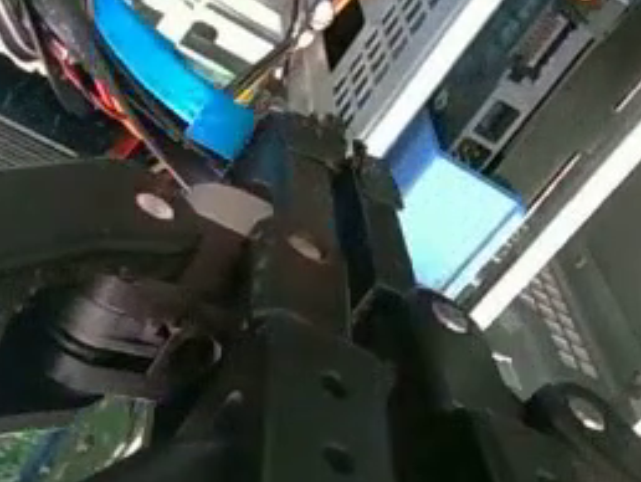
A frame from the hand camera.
Prompt: From the camera's point of view, is the spot at [604, 100] or the spot at [383, 441] farther away? Reply in plain English.
Response: Probably the spot at [604, 100].

Prompt: Is the spot at [418, 18] out past 10cm from the camera?
Response: Yes

Prompt: Tell me the distance from the viewpoint to the spot at [252, 334]. Use centimeters. Reply in plain English.
Response: 9.6cm from the camera.

Prompt: At what distance from the camera does the spot at [555, 363] appear, in centimeters? Reply in plain English.
Response: I'd say 24.0cm.

Prompt: Can you estimate how far the spot at [383, 441] is from the spot at [555, 363], in centimeters? Reply in plain English.
Response: 16.1cm

Prompt: What's the camera depth reading for the spot at [527, 182], in centimeters? Reply in plain English.
Response: 19.1cm.

